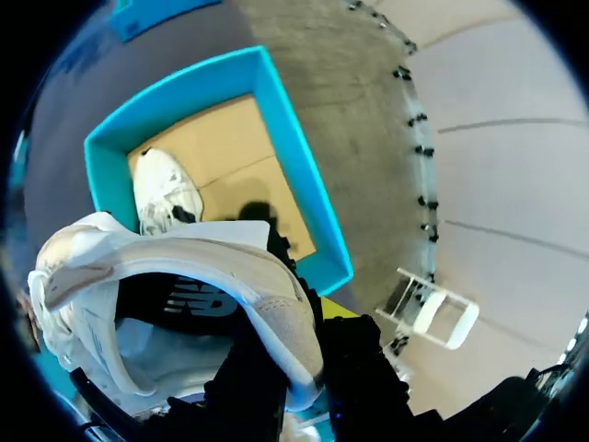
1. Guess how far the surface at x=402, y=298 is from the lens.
Approximately 1559 mm.
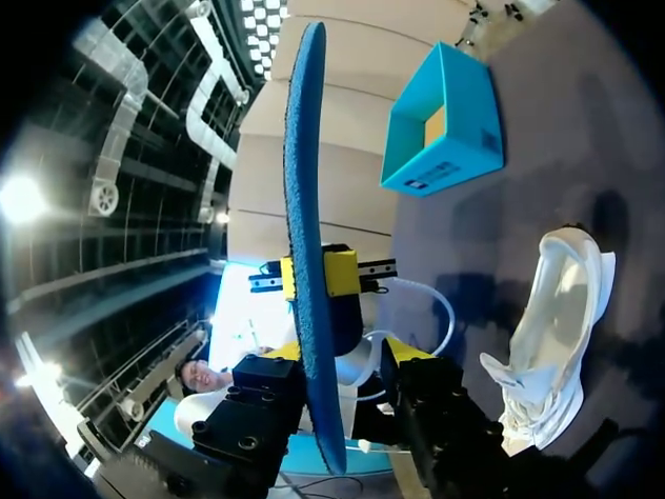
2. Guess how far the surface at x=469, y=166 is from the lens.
Approximately 352 mm.
